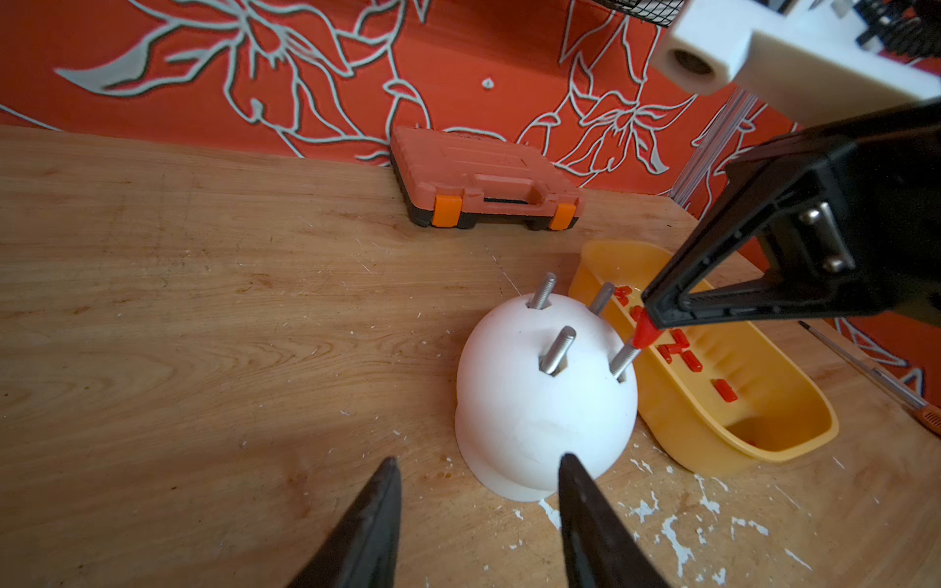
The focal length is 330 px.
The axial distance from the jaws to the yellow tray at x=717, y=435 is ten centimetres.
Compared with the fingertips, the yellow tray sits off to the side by seventeen centimetres to the right.
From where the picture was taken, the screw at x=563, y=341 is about sixteen centimetres away.
